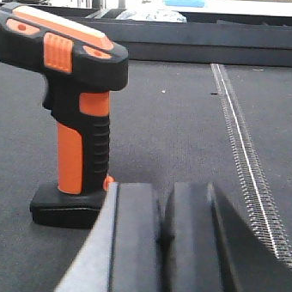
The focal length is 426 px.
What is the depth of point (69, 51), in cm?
31.3
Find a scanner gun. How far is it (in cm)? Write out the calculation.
Position in the image: (73, 114)
Endpoints: (61, 17), (61, 226)
Size in pixels = 226 - 17 = 209 px
Physical size ≈ 17.8 cm
Distance from the camera = focal length · physical size / size in pixels = 426 · 17.8 / 209 = 36.3 cm
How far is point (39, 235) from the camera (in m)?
0.36
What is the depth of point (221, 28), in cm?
91.8
